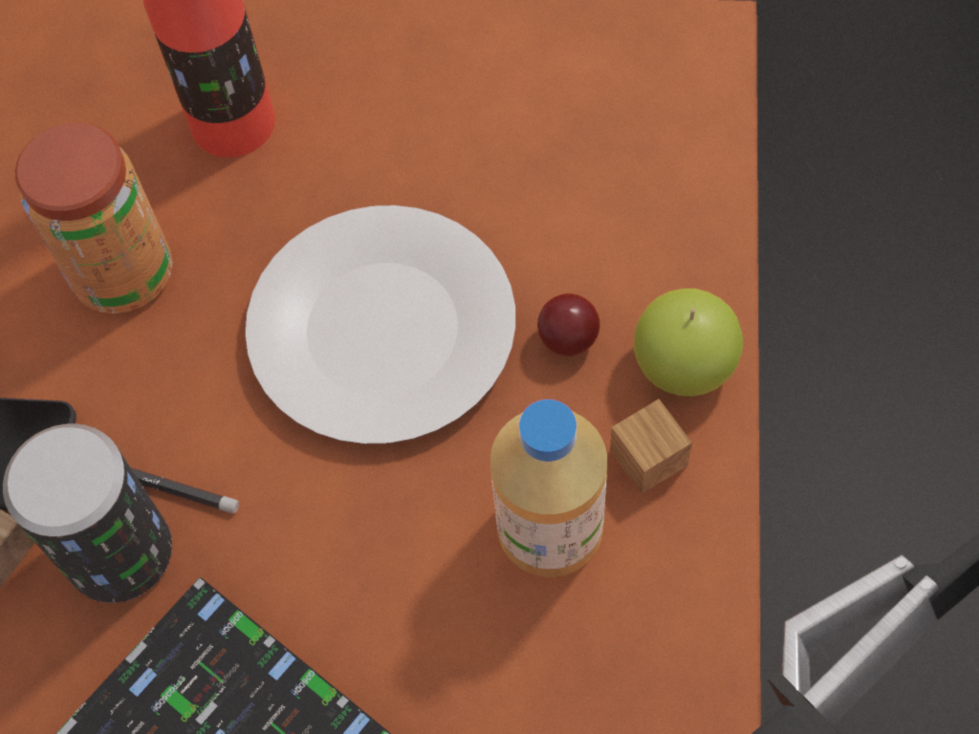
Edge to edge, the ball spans 3.8 cm.
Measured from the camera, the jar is 90.0 cm away.
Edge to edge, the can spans 6.4 cm.
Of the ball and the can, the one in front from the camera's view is the can.
